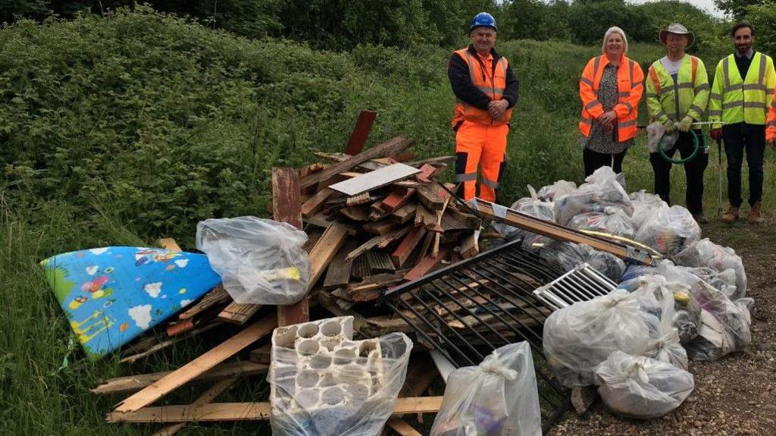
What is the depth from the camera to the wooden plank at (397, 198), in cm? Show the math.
Edge pixels: (410, 188), (386, 212)
True span parallel to the image plane: about 23.5 cm
Span in the image = sqrt((410 - 386)^2 + (212 - 188)^2) = 34 px
Focal length: about 580 px
Depth = focal length * true span / span in the image = 580 * 23.5 / 34 = 400.9 cm
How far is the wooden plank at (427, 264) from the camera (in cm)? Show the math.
Edge pixels: (403, 278), (446, 253)
True span parallel to the image plane: about 34.1 cm
Span in the image = sqrt((446 - 403)^2 + (278 - 253)^2) = 50 px
Depth = focal length * true span / span in the image = 580 * 34.1 / 50 = 395.6 cm
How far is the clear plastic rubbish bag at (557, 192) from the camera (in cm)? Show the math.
Edge pixels: (539, 199), (572, 181)
True span parallel to the image plane: about 34.9 cm
Span in the image = sqrt((572 - 539)^2 + (199 - 181)^2) = 38 px
Depth = focal length * true span / span in the image = 580 * 34.9 / 38 = 532.7 cm
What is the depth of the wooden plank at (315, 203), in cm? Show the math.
Edge pixels: (301, 214), (330, 189)
True span parallel to the image plane: about 27.9 cm
Span in the image = sqrt((330 - 301)^2 + (214 - 189)^2) = 38 px
Depth = focal length * true span / span in the image = 580 * 27.9 / 38 = 425.8 cm
